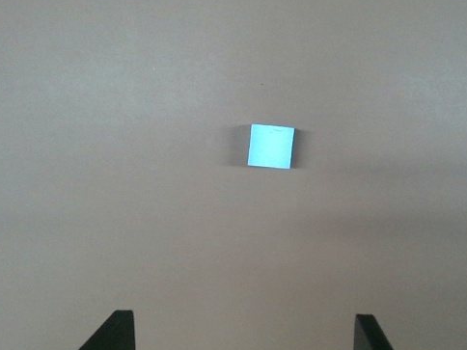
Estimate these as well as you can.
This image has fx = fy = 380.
### How far should the jaws open to grab the light blue block at pixel 270,148?
about 6.0 centimeters

